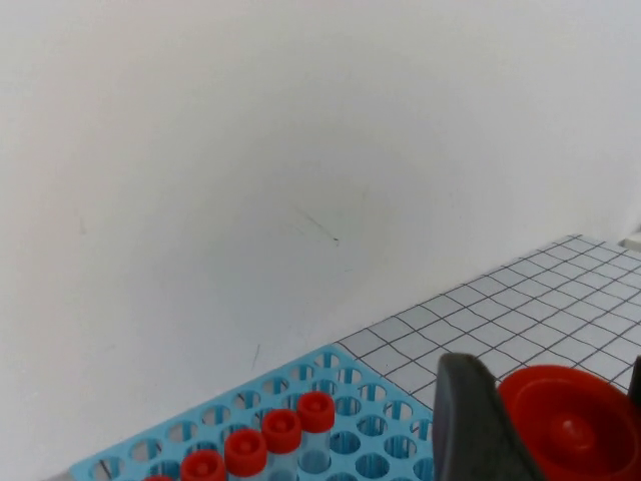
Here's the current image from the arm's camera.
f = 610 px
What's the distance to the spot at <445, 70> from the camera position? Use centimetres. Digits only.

67.7

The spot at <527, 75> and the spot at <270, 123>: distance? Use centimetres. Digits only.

39.8

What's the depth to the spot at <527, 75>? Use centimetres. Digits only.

78.1

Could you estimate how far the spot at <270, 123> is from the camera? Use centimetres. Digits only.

55.1

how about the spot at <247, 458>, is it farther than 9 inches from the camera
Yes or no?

Yes.

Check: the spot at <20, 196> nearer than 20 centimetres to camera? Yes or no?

No.

